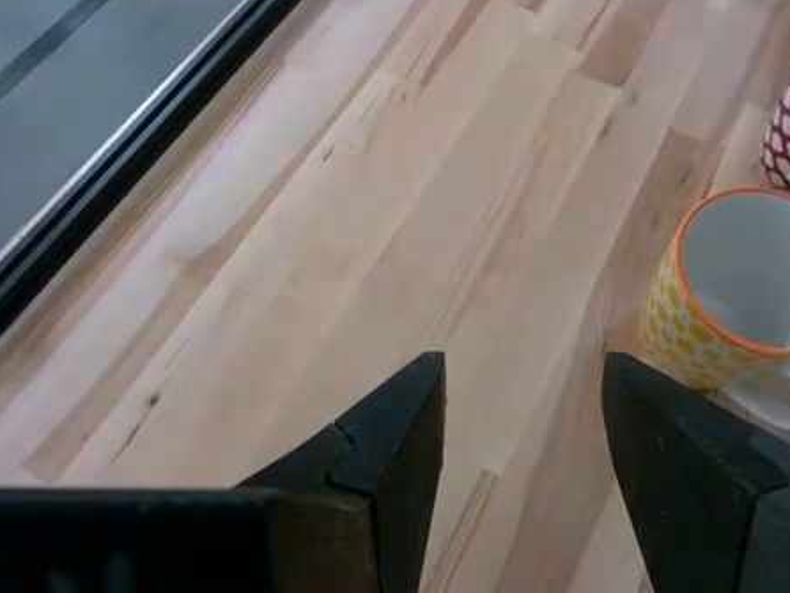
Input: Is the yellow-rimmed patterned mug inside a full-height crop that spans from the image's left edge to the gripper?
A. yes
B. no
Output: B.
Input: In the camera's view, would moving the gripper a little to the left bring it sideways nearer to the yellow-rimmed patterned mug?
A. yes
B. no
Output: B.
